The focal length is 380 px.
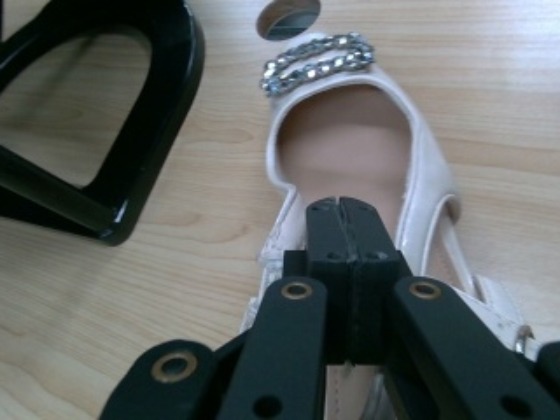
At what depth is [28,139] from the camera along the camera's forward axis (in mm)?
327

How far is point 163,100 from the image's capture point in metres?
0.266

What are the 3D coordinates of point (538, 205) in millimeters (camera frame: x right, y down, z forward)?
(114, -2, 159)

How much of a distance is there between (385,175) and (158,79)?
190 mm

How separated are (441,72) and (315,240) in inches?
6.52

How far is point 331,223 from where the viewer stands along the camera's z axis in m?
0.104

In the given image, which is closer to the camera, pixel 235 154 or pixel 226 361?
pixel 226 361

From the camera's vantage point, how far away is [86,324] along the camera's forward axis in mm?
223

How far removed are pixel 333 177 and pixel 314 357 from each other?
130 millimetres

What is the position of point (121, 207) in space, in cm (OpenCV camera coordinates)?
(-9.4, -0.2, 23.5)

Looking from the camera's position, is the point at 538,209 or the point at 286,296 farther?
the point at 538,209

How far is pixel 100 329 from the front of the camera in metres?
0.218

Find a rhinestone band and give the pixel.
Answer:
(315, 72)

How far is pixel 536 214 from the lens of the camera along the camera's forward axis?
15.8 cm

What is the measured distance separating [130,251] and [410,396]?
20.2 centimetres

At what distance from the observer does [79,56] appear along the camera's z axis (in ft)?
1.162

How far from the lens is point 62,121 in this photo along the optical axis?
321mm

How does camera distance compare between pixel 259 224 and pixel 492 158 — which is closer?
pixel 492 158
